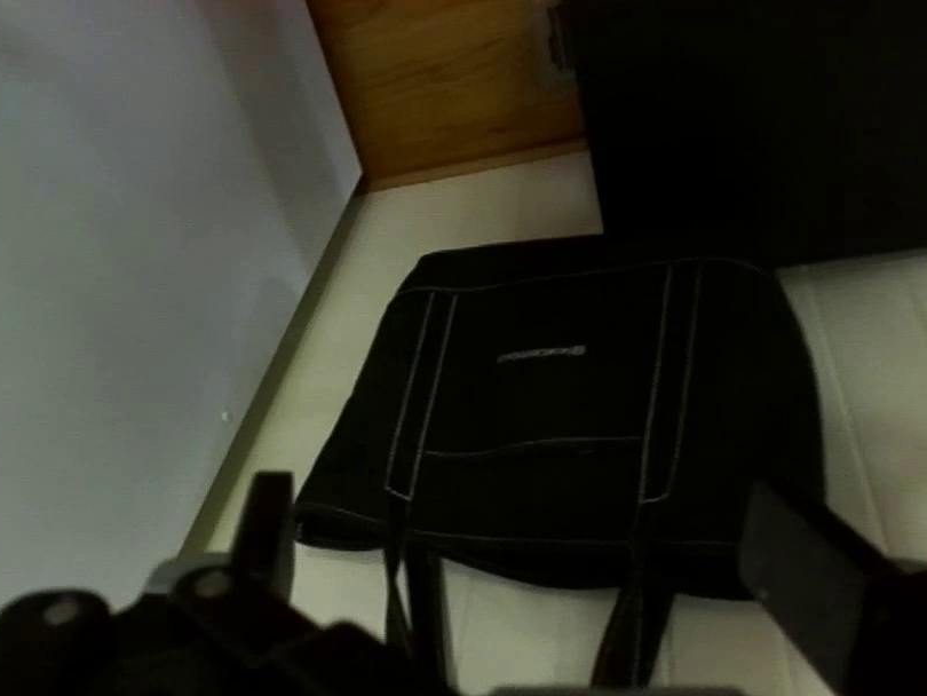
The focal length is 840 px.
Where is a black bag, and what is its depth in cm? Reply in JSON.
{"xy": [581, 396], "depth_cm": 72.4}
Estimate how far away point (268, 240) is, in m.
1.072
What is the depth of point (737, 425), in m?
0.660
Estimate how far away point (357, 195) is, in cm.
144.3
